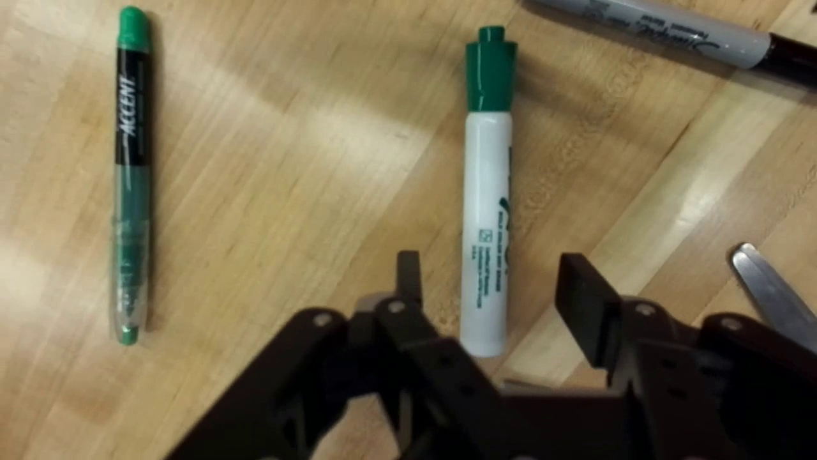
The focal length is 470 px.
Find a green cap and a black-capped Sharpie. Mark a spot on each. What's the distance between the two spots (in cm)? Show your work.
Green cap: at (491, 78), depth ~ 16.4 cm
Black-capped Sharpie: at (670, 32), depth ~ 16.4 cm
Difference across the image ~ 6.5 cm
Depth difference = 16.4 - 16.4 = 0.0 cm
Distance = sqrt(difference across the image**2 + depth difference**2) = sqrt(6.5**2 + 0.0**2) = 6.5 cm
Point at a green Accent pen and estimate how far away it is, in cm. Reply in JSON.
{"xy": [132, 191], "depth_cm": 18.6}
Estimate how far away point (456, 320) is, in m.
0.20
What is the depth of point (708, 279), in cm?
18.7
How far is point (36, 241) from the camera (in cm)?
20.3
